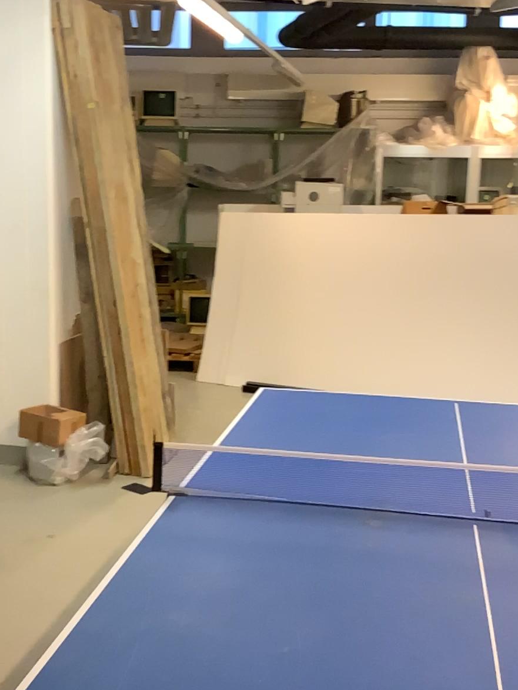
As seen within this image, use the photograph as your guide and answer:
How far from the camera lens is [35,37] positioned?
4738 millimetres

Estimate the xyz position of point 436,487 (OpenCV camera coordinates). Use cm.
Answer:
(43, 35, 232)

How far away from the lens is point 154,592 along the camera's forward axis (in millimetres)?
1851

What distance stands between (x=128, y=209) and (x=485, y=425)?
7.82ft

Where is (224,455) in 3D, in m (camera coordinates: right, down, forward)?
(-0.10, 0.31, 2.63)

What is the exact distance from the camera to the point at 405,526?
7.35ft

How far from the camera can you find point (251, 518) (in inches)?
89.0

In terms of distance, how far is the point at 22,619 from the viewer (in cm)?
335

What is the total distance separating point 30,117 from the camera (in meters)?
4.77

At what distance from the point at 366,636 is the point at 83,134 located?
12.1 ft

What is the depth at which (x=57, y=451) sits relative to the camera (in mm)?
4863

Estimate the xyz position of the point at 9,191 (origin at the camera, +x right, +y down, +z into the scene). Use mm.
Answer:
(-1304, -800, 4833)

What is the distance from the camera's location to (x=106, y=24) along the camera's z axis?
4.87 meters

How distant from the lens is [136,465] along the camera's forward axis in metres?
4.91
